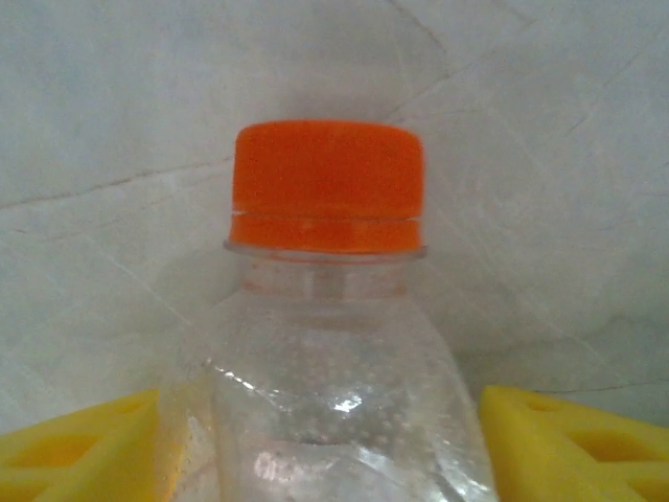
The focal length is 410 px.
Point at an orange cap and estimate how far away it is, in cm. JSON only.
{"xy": [321, 185], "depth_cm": 6.7}
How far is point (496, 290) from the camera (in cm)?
9.1
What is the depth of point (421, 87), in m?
0.081
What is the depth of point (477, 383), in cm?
9.7
